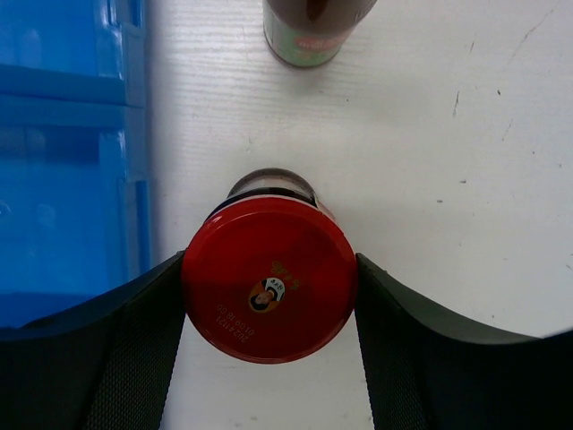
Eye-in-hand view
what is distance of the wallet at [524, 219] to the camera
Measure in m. No wallet in this image.
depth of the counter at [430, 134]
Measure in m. 0.248
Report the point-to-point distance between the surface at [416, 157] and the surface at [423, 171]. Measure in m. 0.012
